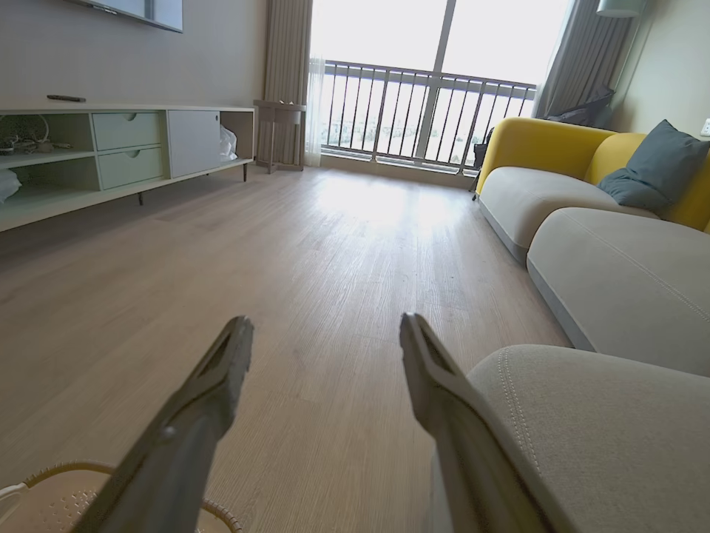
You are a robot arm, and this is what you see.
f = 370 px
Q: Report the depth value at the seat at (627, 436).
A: around 13.5 in
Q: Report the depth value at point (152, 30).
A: around 72.3 in
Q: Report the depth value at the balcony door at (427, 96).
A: around 131.3 in
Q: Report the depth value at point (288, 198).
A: around 91.5 in
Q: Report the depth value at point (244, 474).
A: around 24.2 in
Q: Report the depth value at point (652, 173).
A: around 61.1 in
